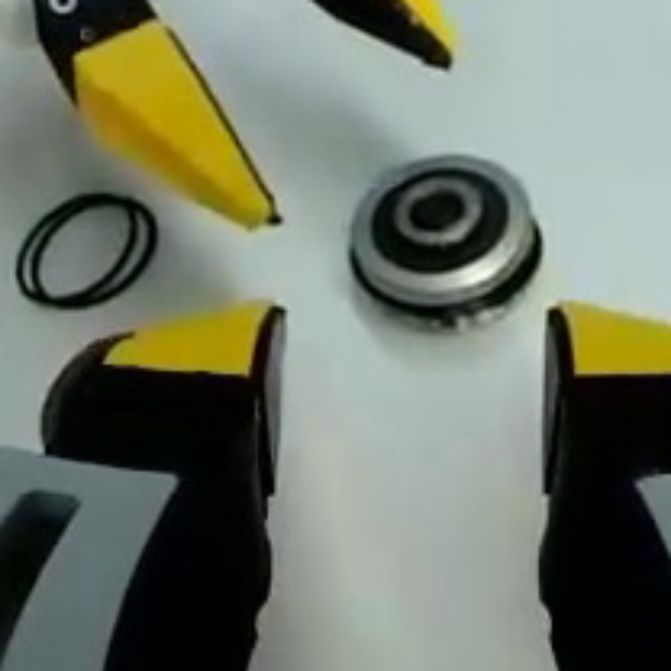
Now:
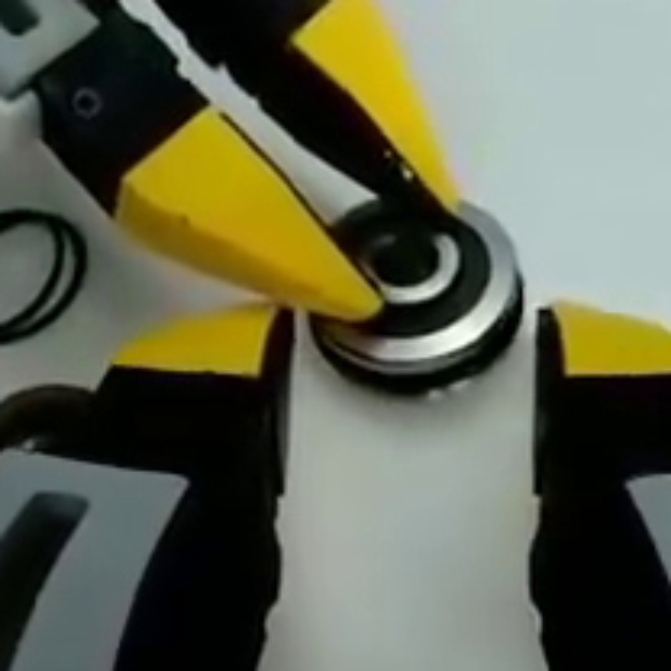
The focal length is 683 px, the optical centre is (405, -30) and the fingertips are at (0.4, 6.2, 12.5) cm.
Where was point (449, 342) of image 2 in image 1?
[470, 278]
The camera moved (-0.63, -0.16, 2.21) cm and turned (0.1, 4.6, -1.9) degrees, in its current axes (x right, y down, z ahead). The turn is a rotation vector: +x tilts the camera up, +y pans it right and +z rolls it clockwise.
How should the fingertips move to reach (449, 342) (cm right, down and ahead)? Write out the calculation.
In image 1: (470, 278)
Lens distortion: too large to triangulate
Depth by eye ≈ 11.0 cm
Right of the camera ≈ 0.8 cm
Down from the camera ≈ 6.7 cm
Offset = (right, down, depth) - fingertips = (0.8, 6.7, 11.0) - (0.4, 6.2, 12.5) = (0.4, 0.5, -1.5) cm
Would closing now pinch that exact spot? yes
